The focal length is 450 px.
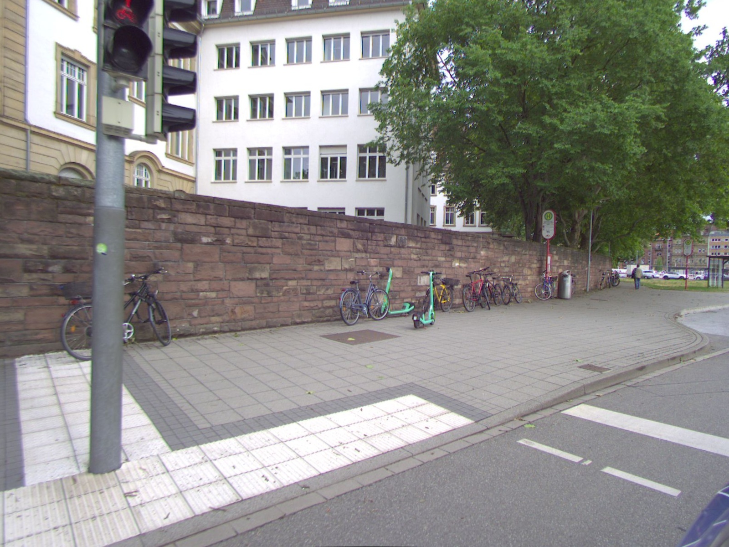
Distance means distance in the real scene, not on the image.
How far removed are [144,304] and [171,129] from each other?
4172 millimetres

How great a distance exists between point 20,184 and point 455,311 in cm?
1715

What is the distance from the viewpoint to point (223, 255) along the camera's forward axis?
25.5 feet

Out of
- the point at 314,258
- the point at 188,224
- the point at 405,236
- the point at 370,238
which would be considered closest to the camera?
the point at 188,224

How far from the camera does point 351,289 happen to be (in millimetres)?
9351

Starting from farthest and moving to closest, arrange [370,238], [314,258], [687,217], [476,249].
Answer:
[687,217], [476,249], [370,238], [314,258]

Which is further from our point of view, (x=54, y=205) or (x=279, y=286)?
(x=279, y=286)

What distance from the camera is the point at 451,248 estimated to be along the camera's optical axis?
13227mm

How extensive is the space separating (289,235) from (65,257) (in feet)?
12.3

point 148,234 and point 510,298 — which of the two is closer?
point 148,234

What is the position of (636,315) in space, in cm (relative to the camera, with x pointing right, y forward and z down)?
(825, 1363, 122)

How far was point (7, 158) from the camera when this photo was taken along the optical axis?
1701 centimetres

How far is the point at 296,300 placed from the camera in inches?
354

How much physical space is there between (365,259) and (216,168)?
829 inches

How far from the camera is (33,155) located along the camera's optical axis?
1794 cm

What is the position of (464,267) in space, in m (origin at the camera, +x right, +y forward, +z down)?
(3.05, 13.82, -0.19)

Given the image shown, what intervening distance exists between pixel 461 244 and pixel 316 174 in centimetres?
1462

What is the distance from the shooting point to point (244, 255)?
8087mm

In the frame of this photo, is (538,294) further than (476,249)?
Yes

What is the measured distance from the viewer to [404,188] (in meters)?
25.0

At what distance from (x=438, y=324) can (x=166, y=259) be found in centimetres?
556

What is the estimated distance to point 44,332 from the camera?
19.4 feet

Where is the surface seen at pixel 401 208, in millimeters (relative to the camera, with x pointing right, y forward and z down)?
(2068, 25055, -3464)
